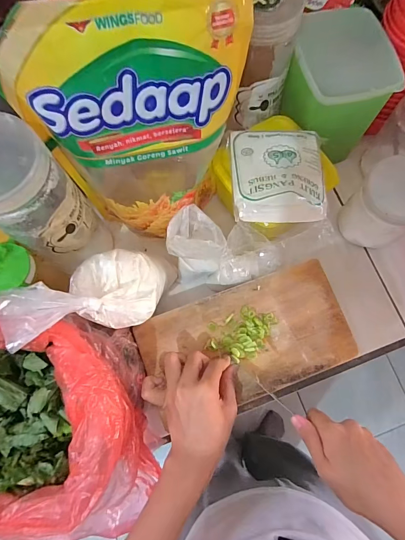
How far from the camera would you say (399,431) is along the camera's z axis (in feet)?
3.967

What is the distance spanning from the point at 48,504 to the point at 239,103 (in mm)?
499

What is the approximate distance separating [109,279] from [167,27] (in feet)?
0.736

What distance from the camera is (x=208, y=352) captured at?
1.270 ft

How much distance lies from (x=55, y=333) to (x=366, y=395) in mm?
1324

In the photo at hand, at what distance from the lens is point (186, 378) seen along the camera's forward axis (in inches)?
12.97

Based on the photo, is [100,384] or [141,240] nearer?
[100,384]

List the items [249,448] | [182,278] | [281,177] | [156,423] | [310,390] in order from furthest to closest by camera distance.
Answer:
1. [310,390]
2. [249,448]
3. [182,278]
4. [156,423]
5. [281,177]

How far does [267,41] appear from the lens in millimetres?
365

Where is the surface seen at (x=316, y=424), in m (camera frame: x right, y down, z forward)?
(0.115, 0.157, 0.317)

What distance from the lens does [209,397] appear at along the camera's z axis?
0.310m

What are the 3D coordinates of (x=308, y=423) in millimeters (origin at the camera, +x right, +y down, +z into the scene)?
(107, 157, 319)

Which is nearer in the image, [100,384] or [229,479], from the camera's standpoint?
[100,384]

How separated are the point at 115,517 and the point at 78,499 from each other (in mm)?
83

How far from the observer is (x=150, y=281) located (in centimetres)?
37.9

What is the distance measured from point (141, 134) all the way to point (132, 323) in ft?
0.633

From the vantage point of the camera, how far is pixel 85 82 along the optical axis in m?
0.282

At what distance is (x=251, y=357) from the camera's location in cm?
38.5

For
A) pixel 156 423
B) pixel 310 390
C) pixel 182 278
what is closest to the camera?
pixel 156 423

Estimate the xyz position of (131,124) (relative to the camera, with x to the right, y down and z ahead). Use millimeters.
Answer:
(-65, -133, 321)

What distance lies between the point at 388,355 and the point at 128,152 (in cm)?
132.6

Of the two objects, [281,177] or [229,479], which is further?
[229,479]

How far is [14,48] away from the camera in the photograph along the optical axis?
255 millimetres
